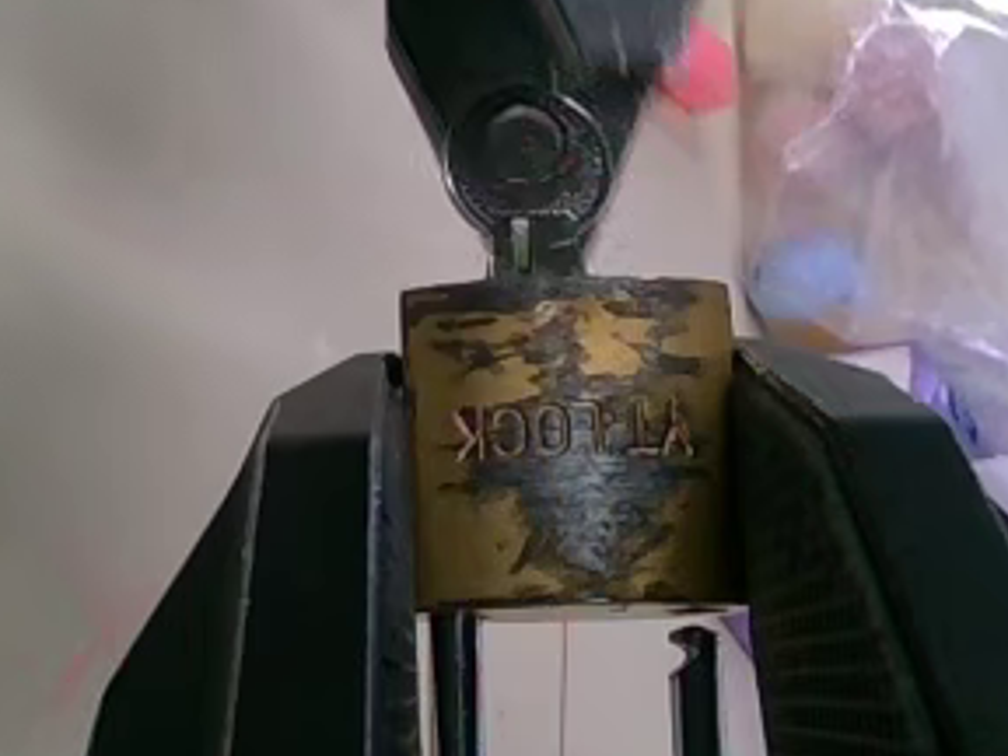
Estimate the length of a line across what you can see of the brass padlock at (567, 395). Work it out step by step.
Actual size ≈ 2.2 cm
Edges: (565, 277), (573, 602)
Size in pixels = sqrt((573 - 565)^2 + (602 - 277)^2) = 325 px
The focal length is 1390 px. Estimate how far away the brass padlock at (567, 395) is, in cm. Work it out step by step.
Depth = focal length * actual size / size in pixels = 1390 * 2.2 / 325 = 9.4 cm
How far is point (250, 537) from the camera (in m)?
0.074
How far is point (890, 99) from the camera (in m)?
0.531
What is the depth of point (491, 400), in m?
0.094
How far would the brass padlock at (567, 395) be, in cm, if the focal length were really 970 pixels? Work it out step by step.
Depth = focal length * actual size / size in pixels = 970 * 2.2 / 325 = 6.6 cm
